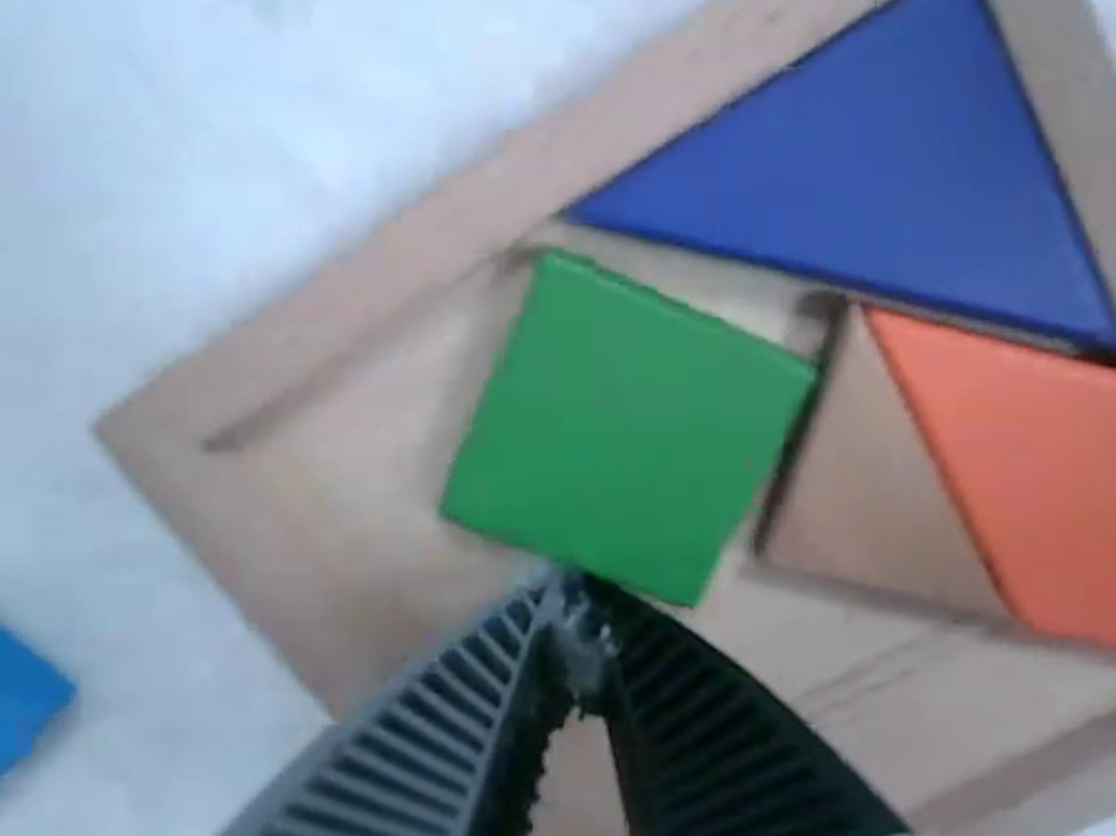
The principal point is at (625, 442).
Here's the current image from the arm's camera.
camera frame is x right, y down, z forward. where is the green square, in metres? (0.000, -0.002, 0.108)
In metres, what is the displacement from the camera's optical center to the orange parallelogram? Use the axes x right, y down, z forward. (0.055, 0.006, 0.110)
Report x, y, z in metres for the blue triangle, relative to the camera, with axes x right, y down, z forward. (0.029, -0.031, 0.099)
